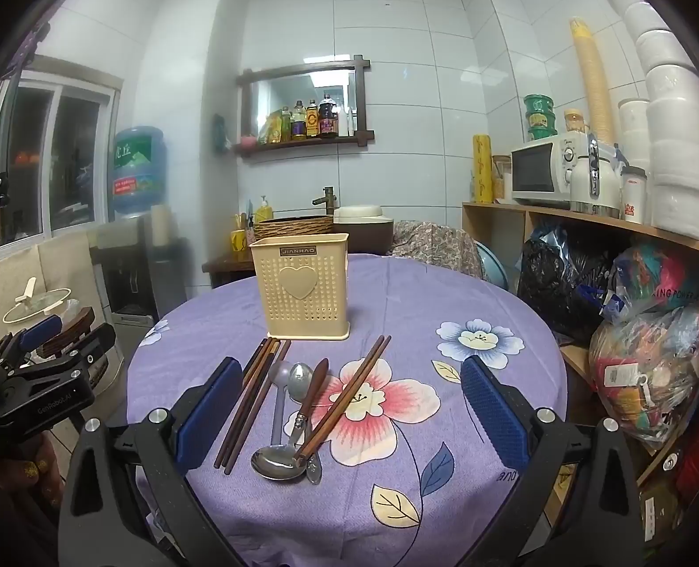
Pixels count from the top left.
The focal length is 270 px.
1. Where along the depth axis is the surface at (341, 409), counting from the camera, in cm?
26.0 centimetres from the camera.
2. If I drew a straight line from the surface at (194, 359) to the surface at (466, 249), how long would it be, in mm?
Roughly 996 millimetres in a straight line.
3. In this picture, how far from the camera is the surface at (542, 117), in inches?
Maybe 29.4 inches.
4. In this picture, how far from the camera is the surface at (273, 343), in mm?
That's 399 millimetres.
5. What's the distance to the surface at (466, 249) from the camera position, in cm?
101.4 centimetres, roughly.
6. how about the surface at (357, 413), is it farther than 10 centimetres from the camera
yes
